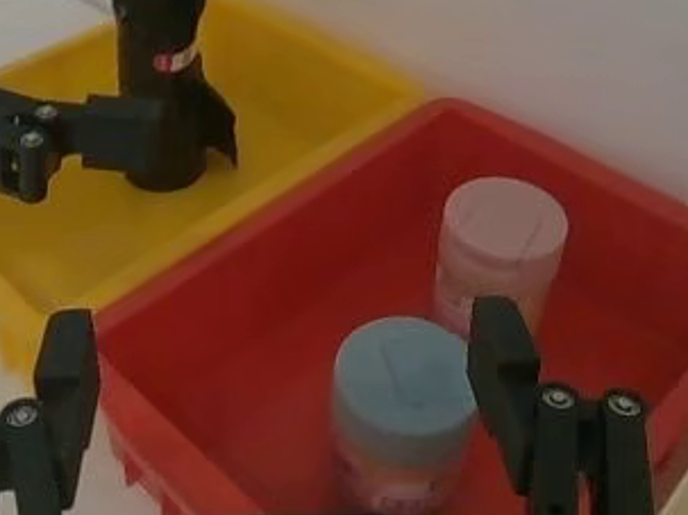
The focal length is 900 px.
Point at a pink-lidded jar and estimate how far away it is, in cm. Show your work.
Pixel: (502, 230)
Endpoints: (438, 252), (560, 264)
Apparent span = √((560 − 438)² + (264 − 252)²) = 123 px
Real span ≈ 4.8 cm
Depth = focal length × real span / apparent span = 900 × 4.8 / 123 = 35.1 cm
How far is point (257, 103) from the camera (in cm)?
55.9
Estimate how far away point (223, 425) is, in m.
0.380
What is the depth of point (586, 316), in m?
0.423
